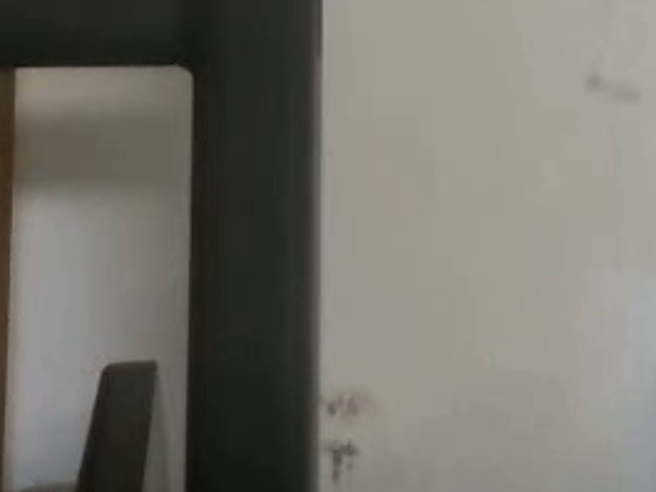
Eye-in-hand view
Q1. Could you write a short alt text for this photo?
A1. A blurry close-up of a dark frame-like structure in front of a pale, smudged surface.

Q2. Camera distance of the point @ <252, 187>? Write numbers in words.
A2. one hundred sixty-five millimetres

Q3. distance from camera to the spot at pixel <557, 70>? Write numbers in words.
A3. two hundred thirty-three millimetres

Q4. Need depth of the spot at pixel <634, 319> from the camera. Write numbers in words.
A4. two hundred thirty-one millimetres

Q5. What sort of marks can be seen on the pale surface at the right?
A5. There are a few small, blurry dark smudges or scribbles on it.

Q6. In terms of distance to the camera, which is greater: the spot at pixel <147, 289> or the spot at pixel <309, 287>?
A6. the spot at pixel <147, 289>

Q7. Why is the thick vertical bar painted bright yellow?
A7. It isn't yellow; the thick vertical bar is a very dark, nearly black colour.

